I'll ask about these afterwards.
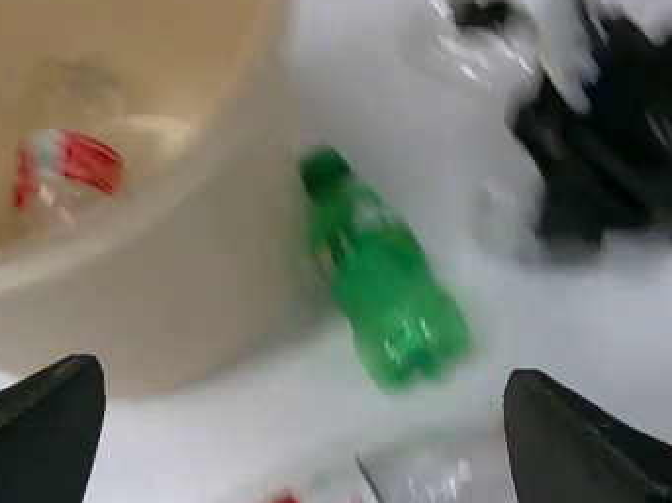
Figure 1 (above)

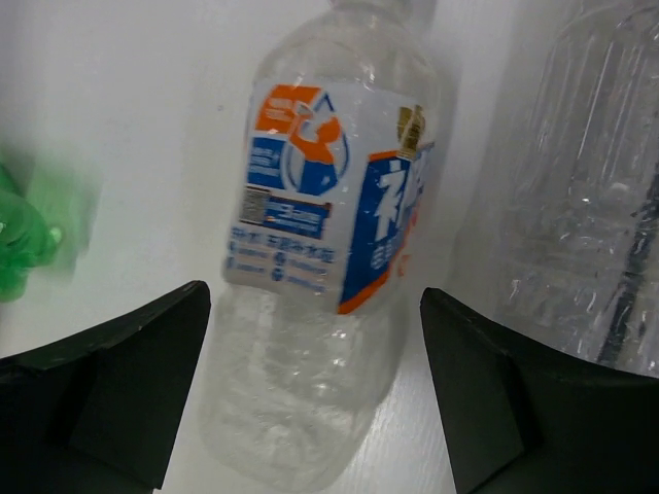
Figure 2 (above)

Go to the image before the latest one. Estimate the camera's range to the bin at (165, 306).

Roughly 32.5 cm.

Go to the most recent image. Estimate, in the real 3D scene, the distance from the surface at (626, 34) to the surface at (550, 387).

My estimate is 15.5 cm.

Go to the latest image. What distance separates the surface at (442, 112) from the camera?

Somewhere near 17.2 cm.

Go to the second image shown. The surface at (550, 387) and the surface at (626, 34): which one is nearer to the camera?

It's the surface at (550, 387).

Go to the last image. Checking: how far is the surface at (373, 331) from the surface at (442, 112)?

Approximately 10.1 cm.

